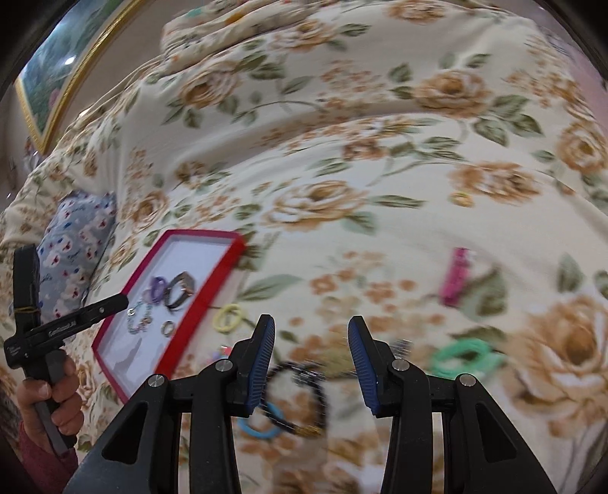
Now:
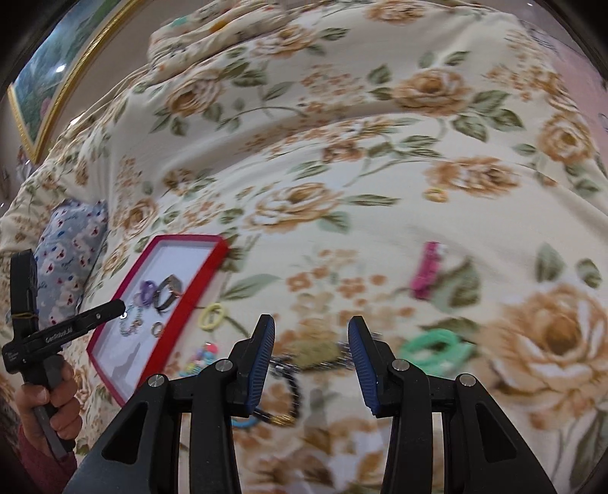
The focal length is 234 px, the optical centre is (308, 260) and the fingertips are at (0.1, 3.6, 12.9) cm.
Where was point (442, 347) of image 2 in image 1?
[473, 357]
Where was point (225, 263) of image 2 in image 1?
[242, 261]
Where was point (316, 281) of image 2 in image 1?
[342, 283]
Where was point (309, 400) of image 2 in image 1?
[336, 410]
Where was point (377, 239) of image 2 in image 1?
[405, 243]
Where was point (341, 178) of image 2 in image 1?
[363, 177]
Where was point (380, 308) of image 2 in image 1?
[410, 315]
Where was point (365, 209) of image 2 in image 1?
[391, 211]
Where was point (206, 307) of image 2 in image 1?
[221, 307]
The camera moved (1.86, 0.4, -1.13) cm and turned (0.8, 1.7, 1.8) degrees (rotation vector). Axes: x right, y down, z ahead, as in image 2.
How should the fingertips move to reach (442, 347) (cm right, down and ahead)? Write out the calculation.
In image 1: (473, 357)
Lens distortion: too large to triangulate
Depth ≈ 13.6 cm
Right of the camera ≈ 9.4 cm
Down from the camera ≈ 6.1 cm
From the fingertips = (right, down, depth) − fingertips = (9.4, 6.1, 13.6) − (0.1, 3.6, 12.9) = (9.3, 2.5, 0.7) cm
If I closed now, would that point be between the fingertips? no
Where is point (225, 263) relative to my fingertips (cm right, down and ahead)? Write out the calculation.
In image 1: (242, 261)
Lens distortion: too large to triangulate
Depth ≈ 31.3 cm
Right of the camera ≈ -11.6 cm
Down from the camera ≈ 0.4 cm
From the fingertips = (right, down, depth) − fingertips = (-11.6, 0.4, 31.3) − (0.1, 3.6, 12.9) = (-11.7, -3.2, 18.4) cm
If I closed now, would that point be between the fingertips? no
